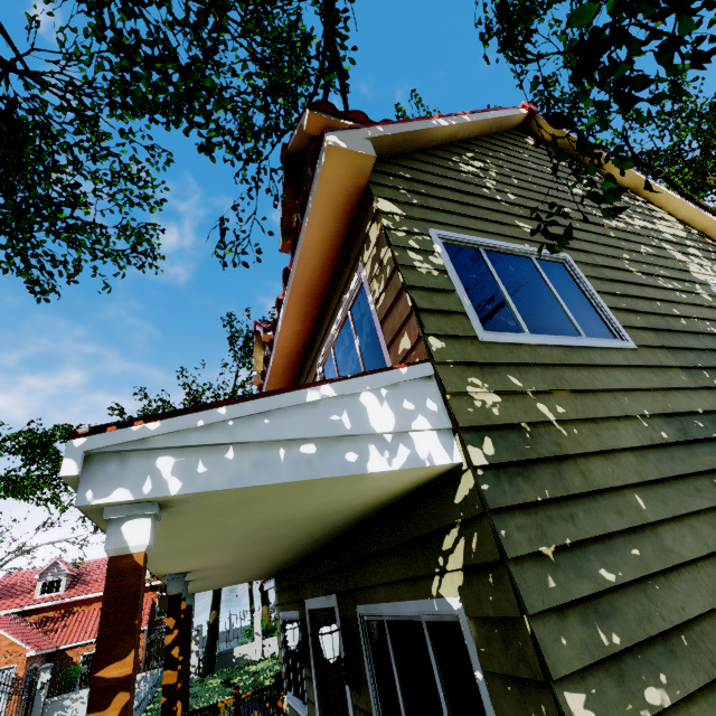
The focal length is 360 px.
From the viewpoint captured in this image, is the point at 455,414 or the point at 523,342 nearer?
the point at 455,414

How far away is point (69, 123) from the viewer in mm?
9133

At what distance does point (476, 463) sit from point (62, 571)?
40.5 meters

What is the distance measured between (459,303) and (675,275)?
4.31 metres

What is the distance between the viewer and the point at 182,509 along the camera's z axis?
1.83m

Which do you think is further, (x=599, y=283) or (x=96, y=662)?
(x=599, y=283)

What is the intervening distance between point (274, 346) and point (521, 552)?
4650 mm

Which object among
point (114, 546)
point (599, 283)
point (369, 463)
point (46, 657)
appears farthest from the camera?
point (46, 657)

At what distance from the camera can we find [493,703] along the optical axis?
195 cm

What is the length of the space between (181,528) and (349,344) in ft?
8.39

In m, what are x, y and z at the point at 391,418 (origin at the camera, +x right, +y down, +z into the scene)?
(0.20, 0.37, 2.18)

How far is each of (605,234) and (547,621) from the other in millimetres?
5259

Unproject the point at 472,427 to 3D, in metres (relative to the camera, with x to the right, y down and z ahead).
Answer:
(0.75, 0.46, 2.35)

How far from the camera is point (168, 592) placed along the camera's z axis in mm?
3932

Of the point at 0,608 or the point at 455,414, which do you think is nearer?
the point at 455,414

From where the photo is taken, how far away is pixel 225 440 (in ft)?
5.86

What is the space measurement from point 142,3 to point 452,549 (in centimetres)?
518

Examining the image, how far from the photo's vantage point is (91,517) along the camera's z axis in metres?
1.63

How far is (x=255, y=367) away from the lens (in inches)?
415

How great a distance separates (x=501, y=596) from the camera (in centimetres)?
191

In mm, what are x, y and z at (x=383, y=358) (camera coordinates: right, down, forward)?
(239, 5, 3396)

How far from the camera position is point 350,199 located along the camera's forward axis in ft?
12.5

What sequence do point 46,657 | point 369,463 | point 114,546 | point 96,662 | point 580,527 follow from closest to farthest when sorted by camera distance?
point 96,662 < point 114,546 < point 369,463 < point 580,527 < point 46,657
